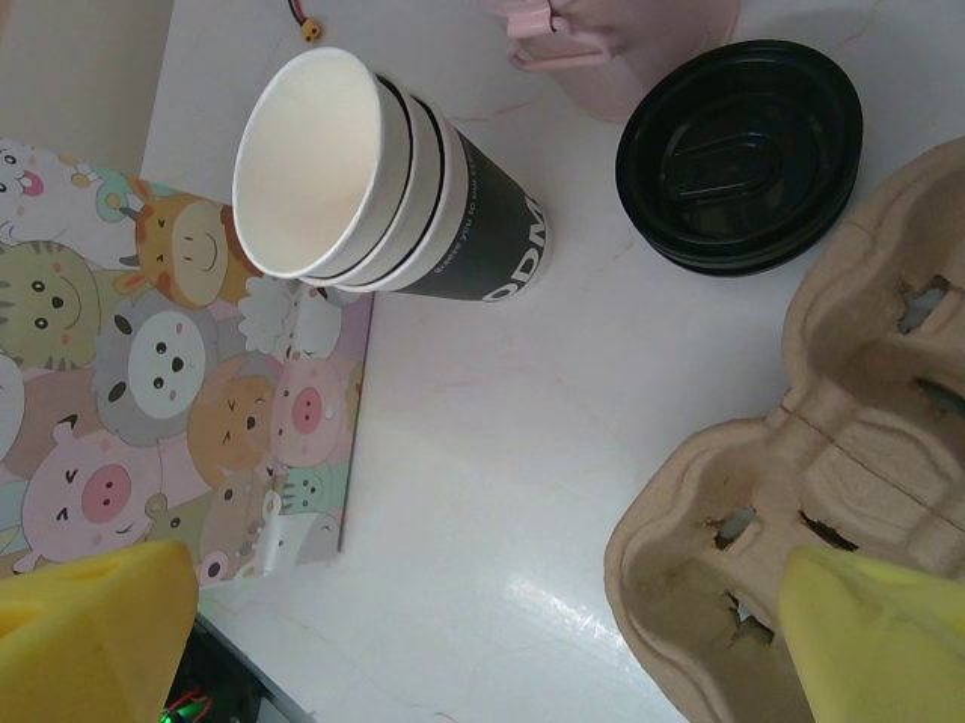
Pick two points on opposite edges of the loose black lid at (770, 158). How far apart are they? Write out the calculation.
Physical size ≈ 9.0 cm
Endpoints: (617, 158), (860, 158)
Size in the image = 860 − 617 = 243 px
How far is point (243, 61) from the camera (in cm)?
51.4
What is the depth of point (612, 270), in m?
0.300
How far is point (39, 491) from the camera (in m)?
0.235
